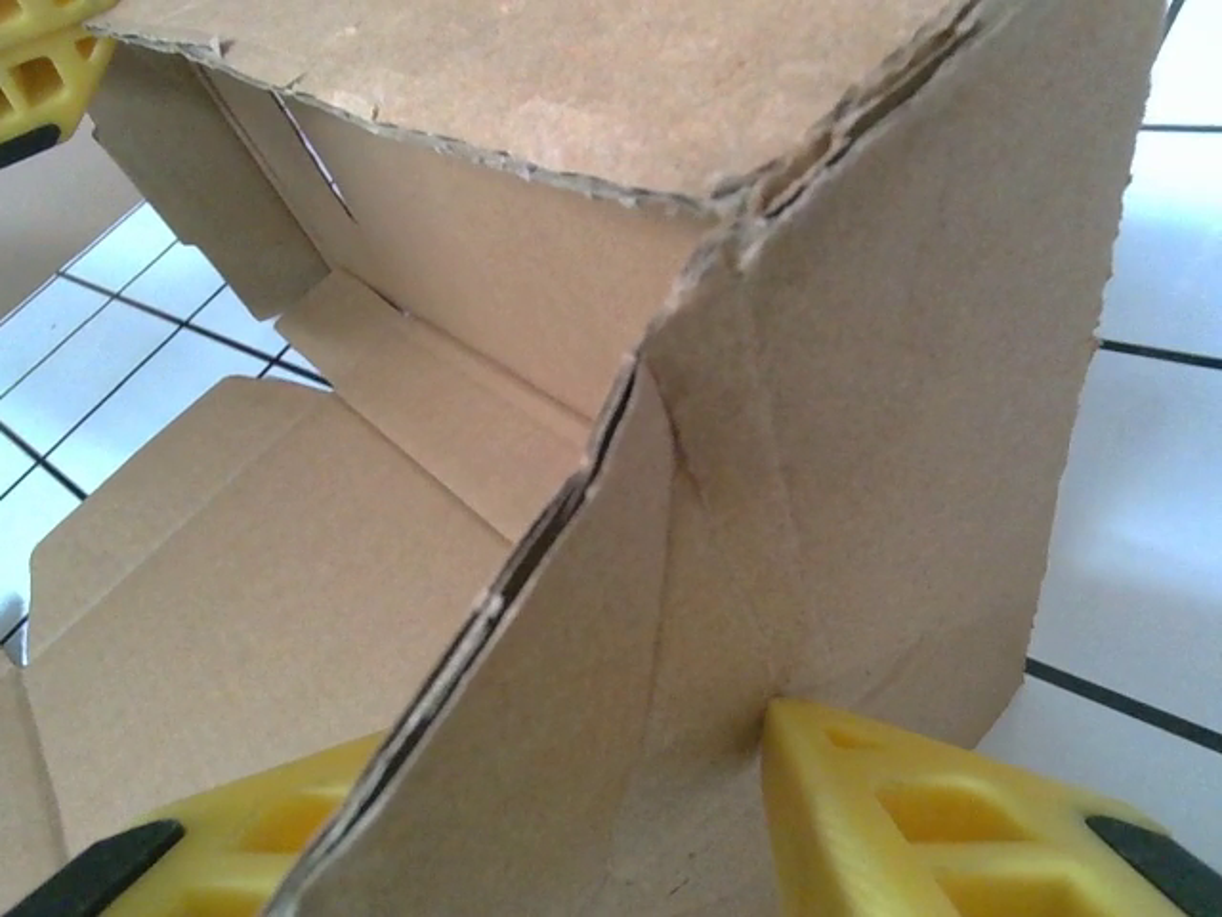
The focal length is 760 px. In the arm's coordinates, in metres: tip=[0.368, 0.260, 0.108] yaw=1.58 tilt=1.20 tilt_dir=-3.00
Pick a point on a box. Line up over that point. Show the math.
Box: at (694, 306)
Where the gripper would land: (770, 900)
Gap right in the image: about 0.023 m (as if seen from straight overhead; perspective puts the point's pixel left of the landing spot)
Gap up in the image: about 0.010 m
Image right, in the arm's axes = (cos(yaw), sin(yaw)) = (cos(1.58), sin(1.58)) = (-0.009, 1.000)
Image up, in the arm's axes = (-sin(yaw), cos(yaw)) = (-1.000, -0.009)
Move = gap right * image right + gap up * image up = 0.023 * (-0.009, 1.000) + 0.010 * (-1.000, -0.009) = (-0.010, 0.023) m
Target = tip + move = (0.368, 0.260) + (-0.010, 0.023) = (0.358, 0.283) m
Distance to move = sqrt((-0.010)^2 + 0.023^2) = 0.025 m
Lined up already (within 0.02 m)? 0.025 >= 0.02, so no
